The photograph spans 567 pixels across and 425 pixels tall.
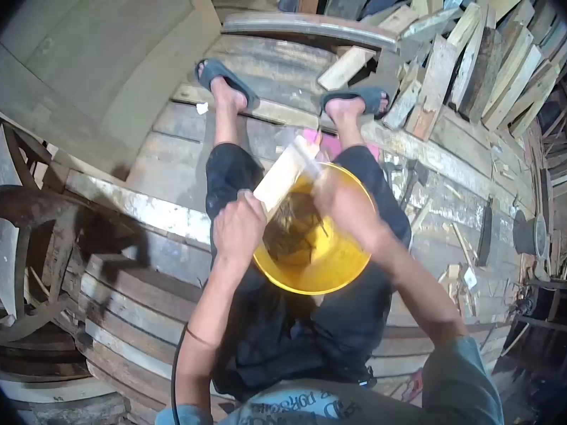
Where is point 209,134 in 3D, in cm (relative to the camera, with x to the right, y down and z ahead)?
(-25.3, -26.3, 67.8)

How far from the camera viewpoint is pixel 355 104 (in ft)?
2.013

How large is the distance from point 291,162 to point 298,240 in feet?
1.040

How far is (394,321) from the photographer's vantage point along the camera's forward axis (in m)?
0.635

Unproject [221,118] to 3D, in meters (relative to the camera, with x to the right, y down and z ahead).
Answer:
(-0.185, -0.278, 0.584)

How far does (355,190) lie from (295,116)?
1.555 ft

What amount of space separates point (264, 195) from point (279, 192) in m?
0.026

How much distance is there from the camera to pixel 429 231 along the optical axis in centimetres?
70.7

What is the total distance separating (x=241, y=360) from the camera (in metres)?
0.338

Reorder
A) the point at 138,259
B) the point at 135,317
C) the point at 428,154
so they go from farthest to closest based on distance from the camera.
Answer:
the point at 428,154, the point at 138,259, the point at 135,317

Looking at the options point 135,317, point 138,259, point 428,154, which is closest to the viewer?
point 135,317

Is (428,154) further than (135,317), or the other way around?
(428,154)

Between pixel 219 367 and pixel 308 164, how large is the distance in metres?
0.424

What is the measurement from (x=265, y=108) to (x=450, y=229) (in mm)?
880

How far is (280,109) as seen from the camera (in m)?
0.703

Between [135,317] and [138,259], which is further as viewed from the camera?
[138,259]

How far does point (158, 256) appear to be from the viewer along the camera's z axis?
23.87 inches

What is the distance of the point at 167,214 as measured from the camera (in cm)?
62.2

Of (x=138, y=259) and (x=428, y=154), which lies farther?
(x=428, y=154)

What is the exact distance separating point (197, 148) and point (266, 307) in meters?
0.536

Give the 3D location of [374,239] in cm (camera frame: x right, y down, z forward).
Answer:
(13.4, 4.0, 30.0)

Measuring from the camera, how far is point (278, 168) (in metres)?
0.377

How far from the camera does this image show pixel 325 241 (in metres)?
0.656
